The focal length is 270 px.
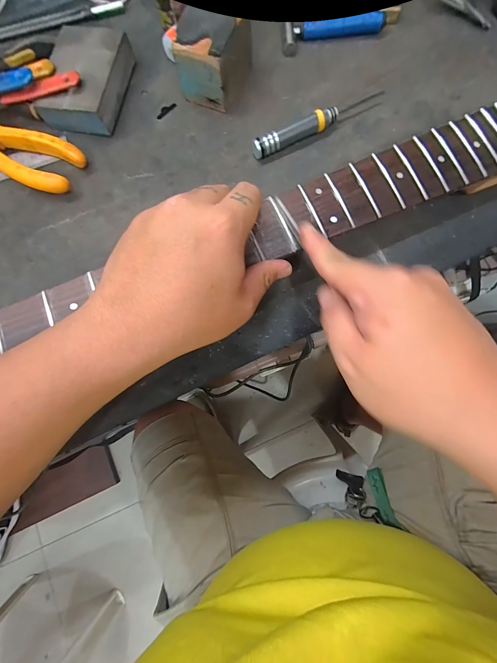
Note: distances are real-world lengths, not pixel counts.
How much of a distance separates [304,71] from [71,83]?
0.234 m

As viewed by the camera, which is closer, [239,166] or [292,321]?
[292,321]

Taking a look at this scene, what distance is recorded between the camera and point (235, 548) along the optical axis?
0.364 m

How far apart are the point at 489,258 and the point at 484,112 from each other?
508 mm

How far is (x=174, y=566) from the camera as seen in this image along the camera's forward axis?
374 mm

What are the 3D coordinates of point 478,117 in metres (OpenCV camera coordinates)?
(0.209, -0.194, 0.248)

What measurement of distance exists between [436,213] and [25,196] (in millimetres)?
406

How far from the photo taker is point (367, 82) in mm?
288

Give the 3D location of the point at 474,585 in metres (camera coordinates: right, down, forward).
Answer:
(0.226, 0.254, 0.273)

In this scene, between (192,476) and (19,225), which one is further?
(192,476)

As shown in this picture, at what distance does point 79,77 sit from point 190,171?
13.2 cm

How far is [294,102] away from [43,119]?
0.852 feet

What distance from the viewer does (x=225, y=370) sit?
0.825ft

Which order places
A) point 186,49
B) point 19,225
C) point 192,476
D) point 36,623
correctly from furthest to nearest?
point 36,623
point 192,476
point 19,225
point 186,49

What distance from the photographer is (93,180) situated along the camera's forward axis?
278 millimetres

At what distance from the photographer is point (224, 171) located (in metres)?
0.275

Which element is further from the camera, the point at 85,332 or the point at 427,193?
the point at 427,193

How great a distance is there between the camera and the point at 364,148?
274 millimetres

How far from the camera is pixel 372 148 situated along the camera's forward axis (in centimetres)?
27.3

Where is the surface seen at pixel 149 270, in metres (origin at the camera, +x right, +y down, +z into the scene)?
(-0.060, -0.037, 0.166)

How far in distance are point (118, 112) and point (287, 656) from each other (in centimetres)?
47.4

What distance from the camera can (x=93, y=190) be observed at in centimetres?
27.6

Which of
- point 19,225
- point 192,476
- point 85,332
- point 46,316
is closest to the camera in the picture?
point 85,332
